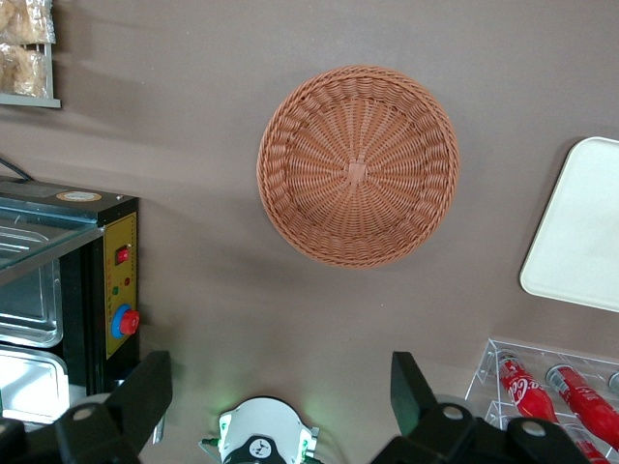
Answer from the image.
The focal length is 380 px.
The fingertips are 0.47 m off the table.
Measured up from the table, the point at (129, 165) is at 0.00 m.
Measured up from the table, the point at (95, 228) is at 0.12 m.
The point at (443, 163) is 0.04 m above the table.
